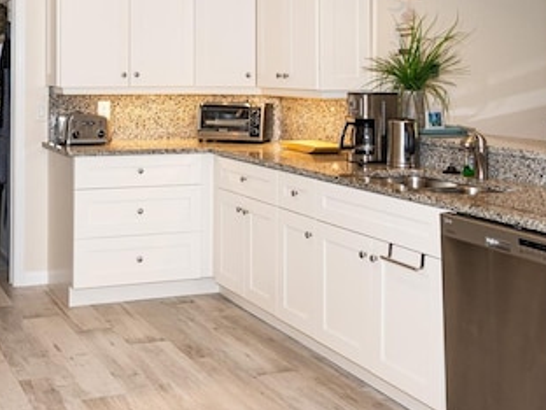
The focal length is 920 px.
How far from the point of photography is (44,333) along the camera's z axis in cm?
466

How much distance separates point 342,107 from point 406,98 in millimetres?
600

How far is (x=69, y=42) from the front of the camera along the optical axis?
17.5ft

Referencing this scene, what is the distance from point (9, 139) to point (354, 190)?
2.80m

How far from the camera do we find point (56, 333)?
4662 millimetres

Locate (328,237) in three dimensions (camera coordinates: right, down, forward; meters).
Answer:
(0.24, 0.14, 4.18)

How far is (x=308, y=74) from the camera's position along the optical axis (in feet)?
16.7

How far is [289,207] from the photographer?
4.56m

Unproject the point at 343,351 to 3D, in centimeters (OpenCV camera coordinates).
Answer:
(30, 63, 407)

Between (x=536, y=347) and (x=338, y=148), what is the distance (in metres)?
2.27

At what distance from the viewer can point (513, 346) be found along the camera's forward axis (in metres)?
3.04

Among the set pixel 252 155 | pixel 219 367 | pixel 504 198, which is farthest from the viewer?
pixel 252 155

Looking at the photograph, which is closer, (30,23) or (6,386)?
(6,386)

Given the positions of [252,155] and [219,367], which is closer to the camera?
[219,367]

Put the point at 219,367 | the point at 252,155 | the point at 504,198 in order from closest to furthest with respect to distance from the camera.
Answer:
the point at 504,198
the point at 219,367
the point at 252,155

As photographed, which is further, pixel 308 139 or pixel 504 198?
pixel 308 139

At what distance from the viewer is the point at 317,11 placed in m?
4.94

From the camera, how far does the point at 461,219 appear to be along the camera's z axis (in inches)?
128

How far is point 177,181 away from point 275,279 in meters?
0.99

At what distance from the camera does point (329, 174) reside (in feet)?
13.8

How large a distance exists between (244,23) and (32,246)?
75.7 inches

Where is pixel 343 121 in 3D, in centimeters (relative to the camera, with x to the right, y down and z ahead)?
(41, -48, 537)

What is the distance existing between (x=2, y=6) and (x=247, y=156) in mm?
2545
